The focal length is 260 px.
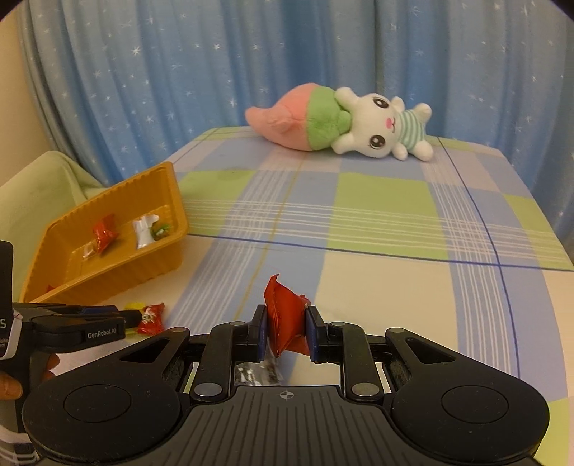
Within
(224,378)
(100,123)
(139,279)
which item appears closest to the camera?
(224,378)

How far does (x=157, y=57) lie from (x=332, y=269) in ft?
2.775

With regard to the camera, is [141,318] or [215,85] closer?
[141,318]

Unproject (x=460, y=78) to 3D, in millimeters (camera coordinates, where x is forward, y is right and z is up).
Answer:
(444, 417, 407)

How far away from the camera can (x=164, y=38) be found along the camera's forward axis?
56.4 centimetres

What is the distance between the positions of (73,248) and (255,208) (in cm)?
34.3

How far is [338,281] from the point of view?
0.903 ft

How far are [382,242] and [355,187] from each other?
0.404 feet

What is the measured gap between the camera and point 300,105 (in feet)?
1.370

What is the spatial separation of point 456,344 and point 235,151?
532mm

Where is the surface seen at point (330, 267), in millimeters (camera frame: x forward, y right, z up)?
(289, 48, -21)

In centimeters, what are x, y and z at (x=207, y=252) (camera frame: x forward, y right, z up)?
(33.2, -10.0, -0.6)

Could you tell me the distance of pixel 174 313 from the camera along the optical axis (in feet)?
0.882

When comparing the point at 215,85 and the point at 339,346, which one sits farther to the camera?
the point at 215,85

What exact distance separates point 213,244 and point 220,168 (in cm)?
21.9

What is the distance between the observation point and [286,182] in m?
0.427

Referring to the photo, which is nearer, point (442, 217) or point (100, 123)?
point (442, 217)

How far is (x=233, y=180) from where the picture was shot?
1.487 ft

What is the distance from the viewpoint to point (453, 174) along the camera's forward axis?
397mm

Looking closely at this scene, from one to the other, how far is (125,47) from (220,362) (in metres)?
0.999

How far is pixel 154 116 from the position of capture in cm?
76.5

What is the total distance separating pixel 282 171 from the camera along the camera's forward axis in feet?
1.487

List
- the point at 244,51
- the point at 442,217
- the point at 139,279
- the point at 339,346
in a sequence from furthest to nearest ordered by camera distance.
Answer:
1. the point at 244,51
2. the point at 442,217
3. the point at 139,279
4. the point at 339,346
